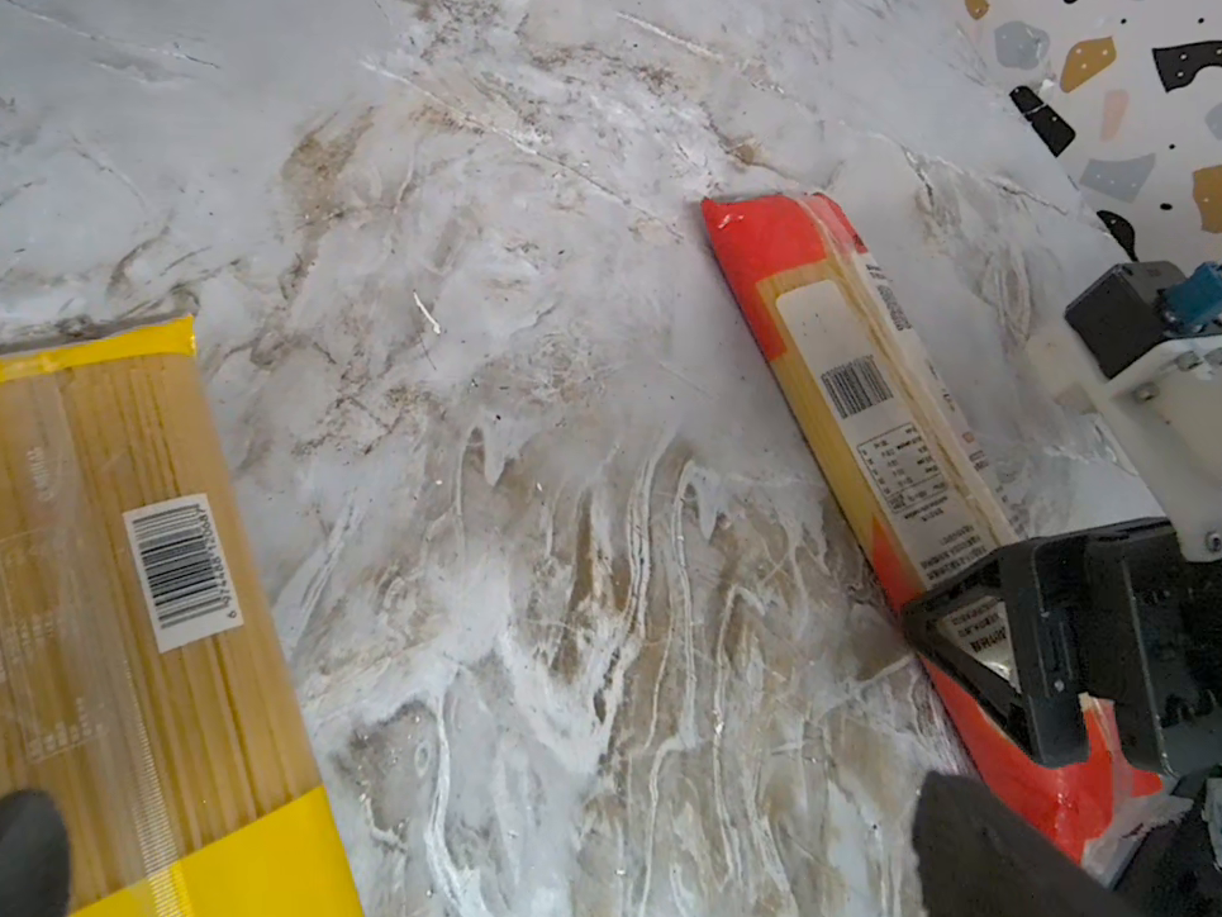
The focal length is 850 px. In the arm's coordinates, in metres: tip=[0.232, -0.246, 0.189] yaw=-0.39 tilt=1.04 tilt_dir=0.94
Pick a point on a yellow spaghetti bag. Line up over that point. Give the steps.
Yellow spaghetti bag: pixel (112, 552)
Going straight down, the gripper lands at: (260, 870)
Gap right in the picture: about -0.050 m
Gap up in the picture: about 0.070 m
Picture right, in the arm's axes = (cos(yaw), sin(yaw)) = (cos(-0.39), sin(-0.39)) = (0.925, -0.380)
Picture up, in the arm's axes = (-sin(yaw), cos(yaw)) = (0.380, 0.925)
Move = gap right * picture right + gap up * picture up = -0.050 * (0.925, -0.380) + 0.070 * (0.380, 0.925) = (-0.020, 0.084) m
Goal = tip + move = (0.232, -0.246) + (-0.020, 0.084) = (0.212, -0.162) m
Distance to move = sqrt((-0.020)^2 + 0.084^2) = 0.086 m
Lined up to begin with (within 0.02 m)? 0.086 >= 0.02, so no
